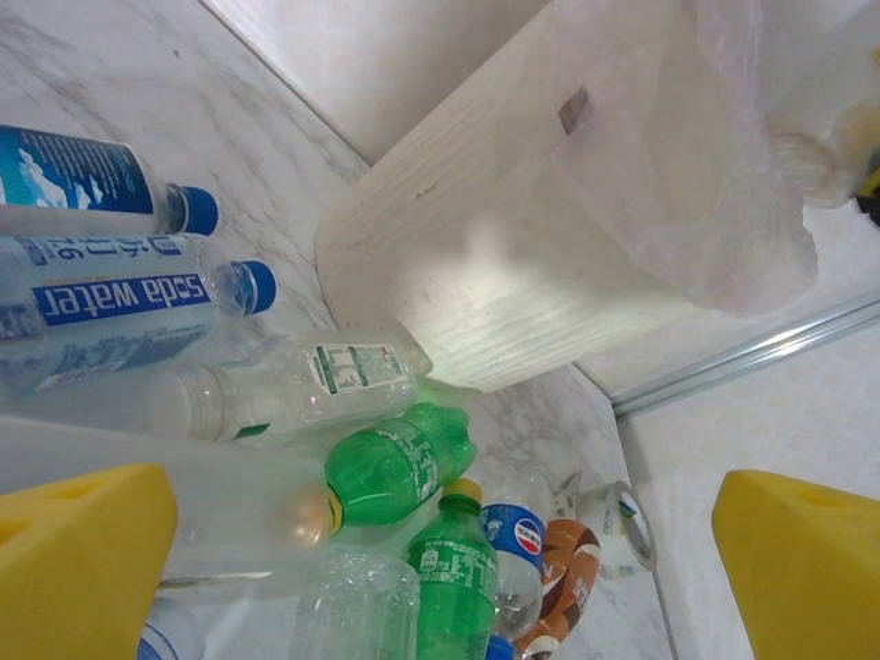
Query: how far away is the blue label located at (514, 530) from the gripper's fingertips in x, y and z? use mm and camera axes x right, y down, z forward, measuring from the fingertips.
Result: 57, 122, 307
